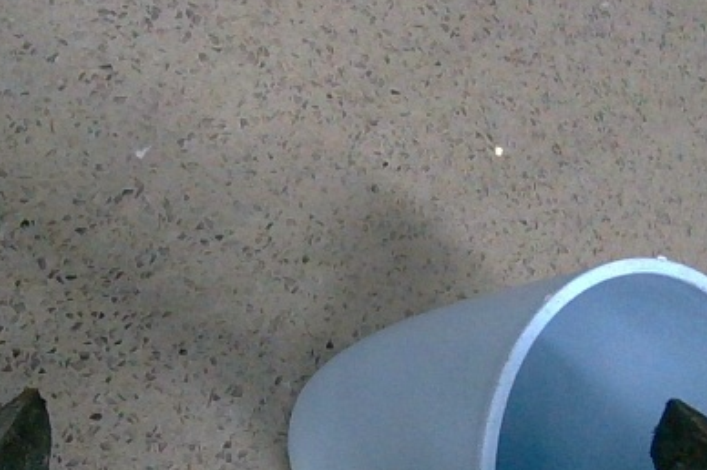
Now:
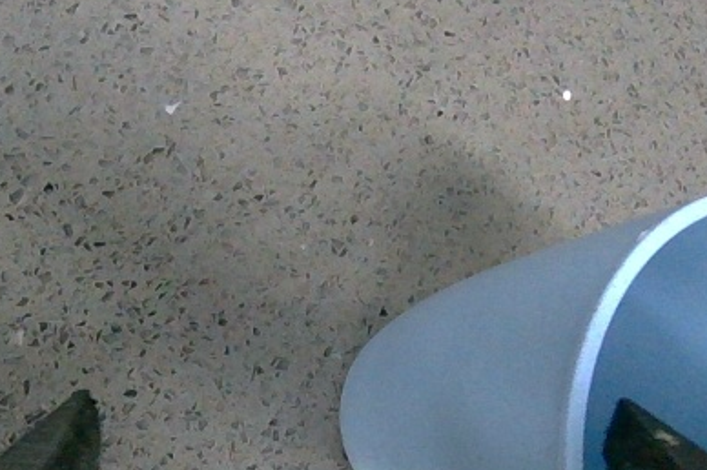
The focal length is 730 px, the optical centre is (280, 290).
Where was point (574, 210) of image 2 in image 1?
[503, 255]
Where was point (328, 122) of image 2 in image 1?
[284, 170]
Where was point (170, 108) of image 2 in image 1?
[140, 153]
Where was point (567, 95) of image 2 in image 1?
[499, 151]
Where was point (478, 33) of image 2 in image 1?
[421, 93]
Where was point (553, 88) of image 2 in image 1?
[486, 144]
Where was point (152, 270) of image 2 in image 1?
[119, 302]
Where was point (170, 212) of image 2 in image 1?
[137, 249]
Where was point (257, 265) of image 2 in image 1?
[216, 299]
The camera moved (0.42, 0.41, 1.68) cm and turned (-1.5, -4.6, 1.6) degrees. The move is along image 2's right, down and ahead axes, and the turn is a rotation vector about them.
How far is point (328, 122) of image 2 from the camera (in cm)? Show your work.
Match in image 1: (284, 170)
Lens distortion: small
Without the rotation = (284, 170) rotated by (1.5, 4.6, -1.6) degrees = (339, 149)
Shift in y = 149 - 122 = 27 px
Pixels from centre = 149 - 290 = -141 px
Depth = (focal length * move down - pixels from centre * move ahead) / shift = (730 * 0.41 - (-141) * 1.68) / 27 = (299.3 - (-236.88)) / 27 = 536.18 / 27 = 19.9 cm
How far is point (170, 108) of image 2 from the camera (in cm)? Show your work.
Match in image 1: (140, 153)
Lens distortion: small
Without the rotation = (140, 153) rotated by (1.5, 4.6, -1.6) degrees = (195, 138)
Shift in y = 138 - 108 = 30 px
Pixels from centre = 138 - 290 = -152 px
Depth = (focal length * move down - pixels from centre * move ahead) / shift = (730 * 0.41 - (-152) * 1.68) / 30 = (299.3 - (-255.36)) / 30 = 554.66 / 30 = 18.5 cm
